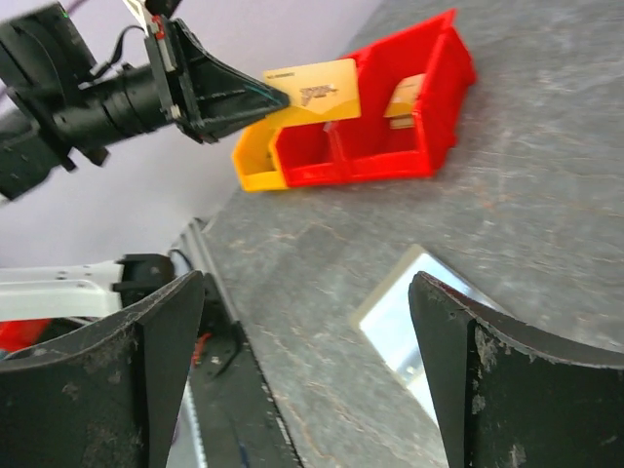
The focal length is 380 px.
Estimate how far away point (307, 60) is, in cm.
76.5
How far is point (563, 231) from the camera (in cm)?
29.7
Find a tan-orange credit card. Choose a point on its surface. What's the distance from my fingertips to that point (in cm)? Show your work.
Where the fingertips would meet: at (304, 280), depth ~ 14.9 cm
Tan-orange credit card: at (324, 92), depth ~ 34.9 cm
Forward = object depth - fingertip depth = 34.9 - 14.9 = 20.0 cm
Right of the fingertips ~ 1.5 cm
Down from the fingertips ~ -14.9 cm
Distance = sqrt(forward**2 + right**2 + down**2) = sqrt(20.0**2 + 1.5**2 + (-14.9)**2) = 25.0 cm
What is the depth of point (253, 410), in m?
0.432
